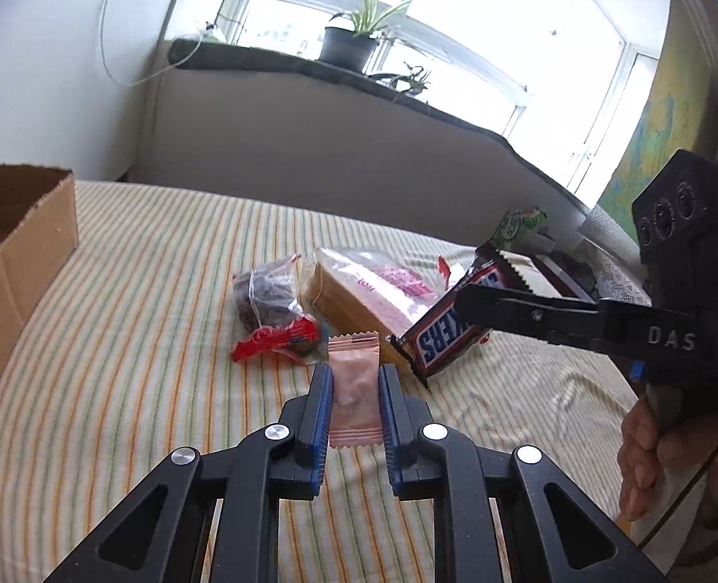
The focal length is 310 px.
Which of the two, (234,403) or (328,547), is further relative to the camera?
(234,403)

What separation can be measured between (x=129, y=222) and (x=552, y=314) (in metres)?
0.309

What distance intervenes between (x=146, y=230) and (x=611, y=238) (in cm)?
165.7

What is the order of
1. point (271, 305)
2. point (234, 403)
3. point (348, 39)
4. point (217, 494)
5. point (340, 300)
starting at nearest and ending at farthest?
point (217, 494) → point (234, 403) → point (271, 305) → point (340, 300) → point (348, 39)

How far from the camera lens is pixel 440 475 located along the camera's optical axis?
64 millimetres

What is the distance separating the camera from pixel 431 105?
66.1cm

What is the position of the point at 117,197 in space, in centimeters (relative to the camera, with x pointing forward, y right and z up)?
(23.3, -24.5, 9.6)

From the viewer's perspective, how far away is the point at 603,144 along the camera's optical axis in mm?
1546

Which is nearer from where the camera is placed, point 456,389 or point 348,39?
point 456,389

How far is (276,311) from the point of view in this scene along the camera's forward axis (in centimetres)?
16.6

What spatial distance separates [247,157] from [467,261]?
0.548 metres

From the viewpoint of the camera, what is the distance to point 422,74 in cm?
59.0

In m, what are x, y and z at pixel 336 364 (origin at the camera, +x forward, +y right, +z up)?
(0.116, -0.009, -0.028)

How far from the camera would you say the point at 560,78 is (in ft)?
4.197

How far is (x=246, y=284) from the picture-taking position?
18.0 cm

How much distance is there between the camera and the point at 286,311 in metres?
0.166

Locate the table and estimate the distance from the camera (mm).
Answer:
(108, 360), 126 mm

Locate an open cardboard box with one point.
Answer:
(3, 255)

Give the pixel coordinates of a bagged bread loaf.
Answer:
[362, 292]

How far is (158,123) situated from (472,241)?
3.236 ft

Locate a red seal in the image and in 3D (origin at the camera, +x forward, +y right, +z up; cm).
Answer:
(275, 338), at (16.4, -4.5, -2.6)

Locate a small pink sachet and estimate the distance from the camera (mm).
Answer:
(354, 391), 110 mm
